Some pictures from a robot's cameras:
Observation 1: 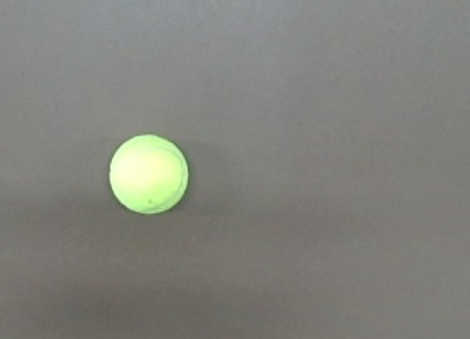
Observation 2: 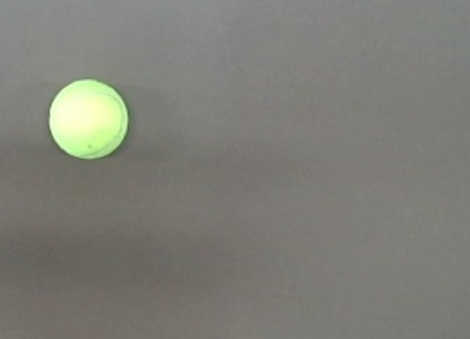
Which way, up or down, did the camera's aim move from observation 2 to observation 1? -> up
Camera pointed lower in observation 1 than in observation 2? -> no
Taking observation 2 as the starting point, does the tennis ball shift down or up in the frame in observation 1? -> down
